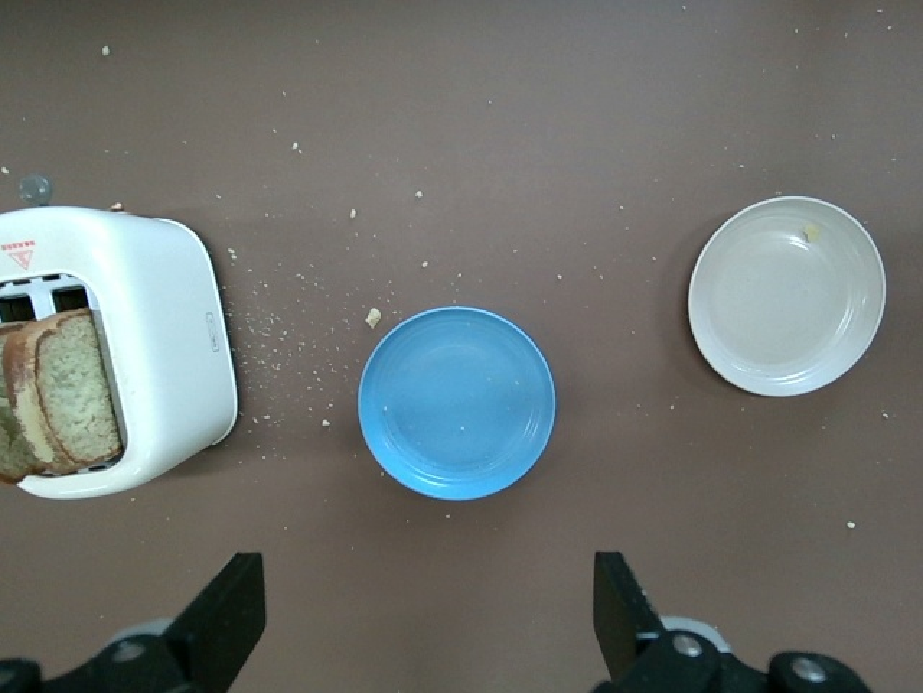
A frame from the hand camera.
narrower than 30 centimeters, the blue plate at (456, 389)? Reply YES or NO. YES
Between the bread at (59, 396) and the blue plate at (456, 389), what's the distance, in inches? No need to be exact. 13 inches
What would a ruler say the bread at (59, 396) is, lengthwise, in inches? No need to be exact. 4 inches
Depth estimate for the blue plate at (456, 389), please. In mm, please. 577 millimeters
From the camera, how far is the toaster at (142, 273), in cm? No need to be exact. 43 centimeters
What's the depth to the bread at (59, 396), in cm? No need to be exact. 37 centimeters
